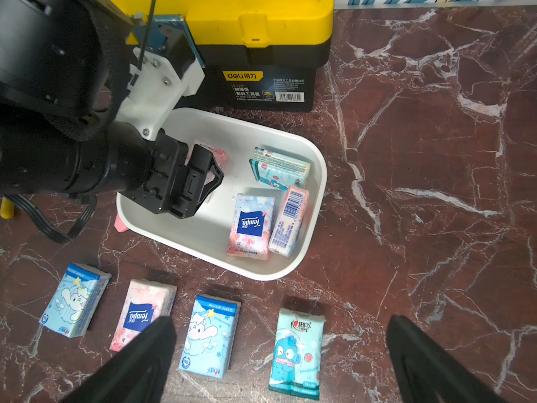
By how much should the gripper move forward to bring its tips level with the teal cartoon pack seen at <69, 311> (centimeters)? Digits only.
=> 13.0
left or right to line up w/ the teal cartoon pack seen at <69, 311>?
=> left
